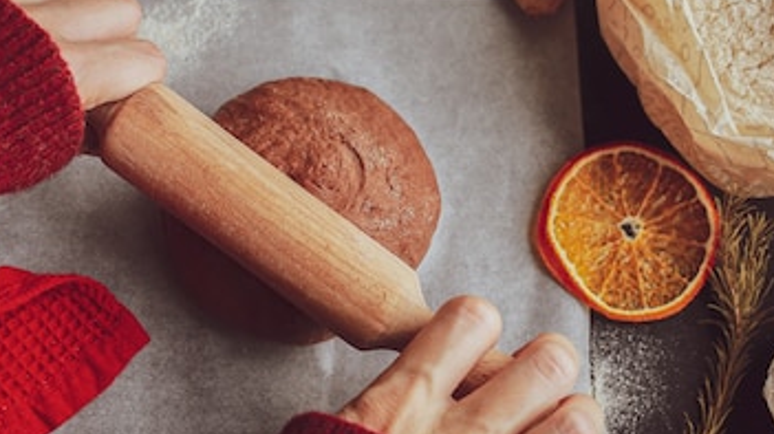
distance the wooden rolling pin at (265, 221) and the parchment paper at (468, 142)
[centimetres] 14.3
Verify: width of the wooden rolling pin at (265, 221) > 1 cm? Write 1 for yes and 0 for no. 1
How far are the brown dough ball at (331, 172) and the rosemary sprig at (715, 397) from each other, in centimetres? 16.7
